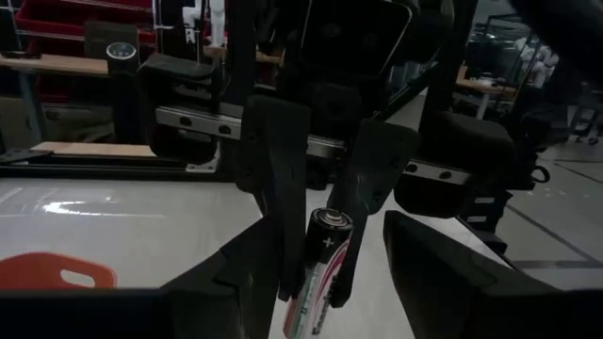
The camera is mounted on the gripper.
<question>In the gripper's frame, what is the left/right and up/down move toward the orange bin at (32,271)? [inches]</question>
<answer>Left by 9.5 inches, then down by 4.4 inches</answer>
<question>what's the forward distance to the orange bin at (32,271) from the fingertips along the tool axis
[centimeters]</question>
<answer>11.6 centimeters</answer>
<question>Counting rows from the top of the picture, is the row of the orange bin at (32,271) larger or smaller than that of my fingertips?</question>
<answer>Larger</answer>
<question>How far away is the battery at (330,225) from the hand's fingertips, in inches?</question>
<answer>0.4 inches</answer>
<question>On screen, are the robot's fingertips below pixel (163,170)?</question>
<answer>Yes</answer>
